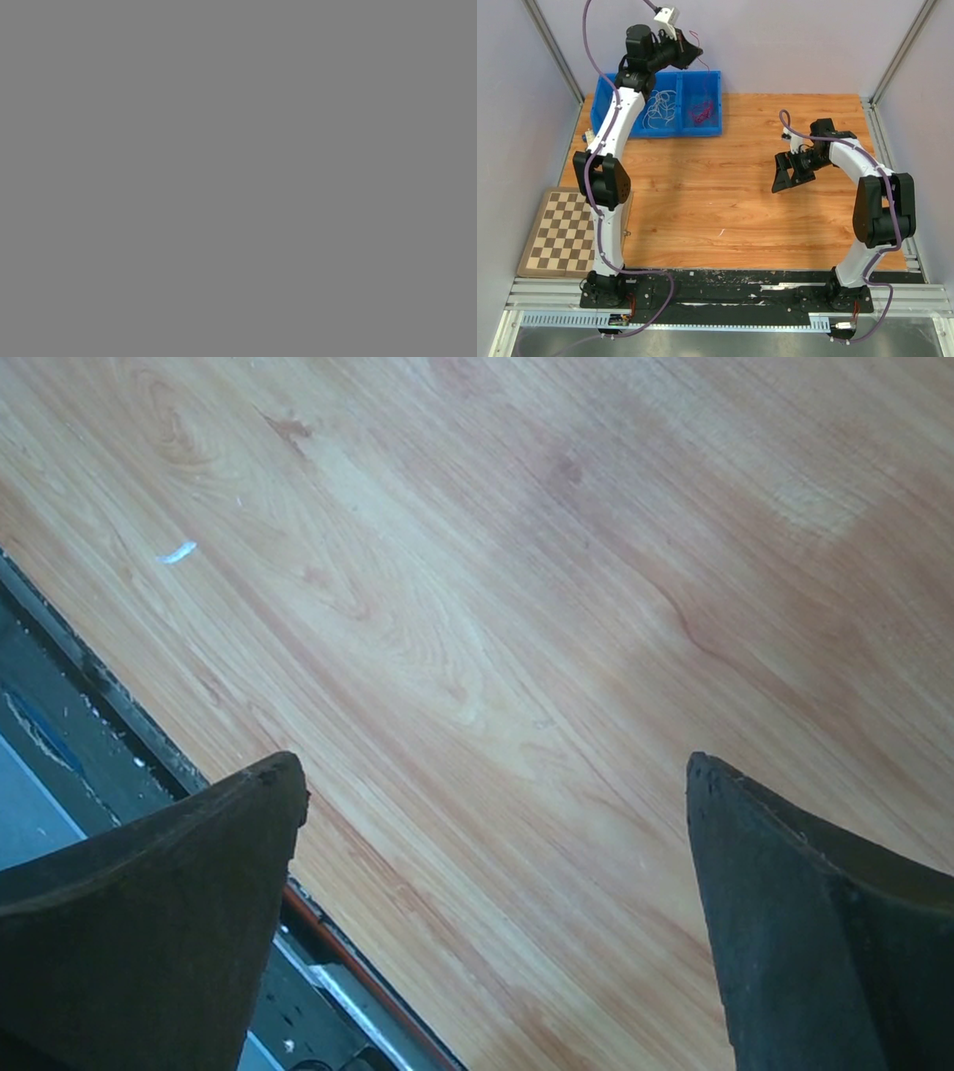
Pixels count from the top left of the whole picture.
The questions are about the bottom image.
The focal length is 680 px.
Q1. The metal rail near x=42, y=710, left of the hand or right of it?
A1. left

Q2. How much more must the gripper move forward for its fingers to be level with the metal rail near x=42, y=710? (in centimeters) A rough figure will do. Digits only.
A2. 18

